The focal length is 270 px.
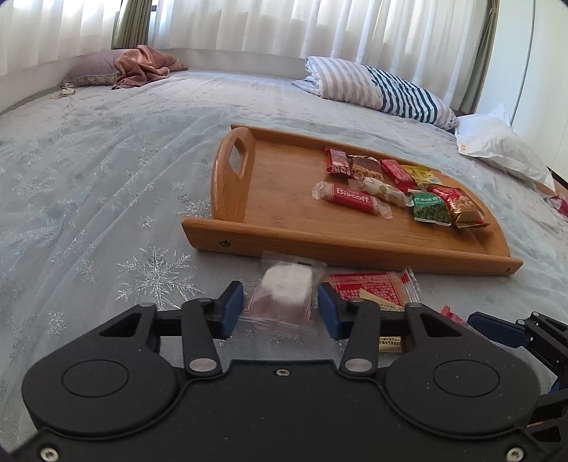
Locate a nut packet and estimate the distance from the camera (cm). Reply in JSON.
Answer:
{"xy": [461, 206], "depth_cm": 28.2}

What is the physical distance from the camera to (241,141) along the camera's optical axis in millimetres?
321

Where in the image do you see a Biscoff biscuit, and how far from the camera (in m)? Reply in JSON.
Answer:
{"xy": [351, 198], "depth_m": 0.276}

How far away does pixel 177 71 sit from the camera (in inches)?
47.13

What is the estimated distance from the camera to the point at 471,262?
217mm

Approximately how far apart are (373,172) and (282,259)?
0.736 feet

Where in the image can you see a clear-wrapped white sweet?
[285, 291]

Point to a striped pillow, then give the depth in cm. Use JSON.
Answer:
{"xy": [386, 90], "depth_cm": 113.3}

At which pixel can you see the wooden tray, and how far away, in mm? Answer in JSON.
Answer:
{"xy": [355, 245], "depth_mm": 196}

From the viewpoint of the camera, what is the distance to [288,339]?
148 millimetres

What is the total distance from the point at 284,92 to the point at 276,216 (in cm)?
88.8

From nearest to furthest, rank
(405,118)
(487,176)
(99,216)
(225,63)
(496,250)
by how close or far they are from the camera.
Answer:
(99,216) < (496,250) < (487,176) < (405,118) < (225,63)

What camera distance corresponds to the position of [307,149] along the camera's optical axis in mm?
393

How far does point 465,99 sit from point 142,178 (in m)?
2.164

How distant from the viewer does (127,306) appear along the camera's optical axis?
5.43 inches

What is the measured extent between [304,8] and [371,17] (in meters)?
0.422

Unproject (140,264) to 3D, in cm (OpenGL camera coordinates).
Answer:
(-10.1, -2.8, -16.7)

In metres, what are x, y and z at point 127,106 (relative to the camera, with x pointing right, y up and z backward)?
(-0.375, 0.284, -0.512)

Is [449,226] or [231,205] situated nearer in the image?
[231,205]

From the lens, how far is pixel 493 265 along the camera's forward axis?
0.225 m

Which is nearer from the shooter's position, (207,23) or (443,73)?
(207,23)

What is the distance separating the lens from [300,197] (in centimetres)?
27.7

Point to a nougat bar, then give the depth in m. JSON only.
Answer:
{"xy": [380, 189], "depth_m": 0.304}
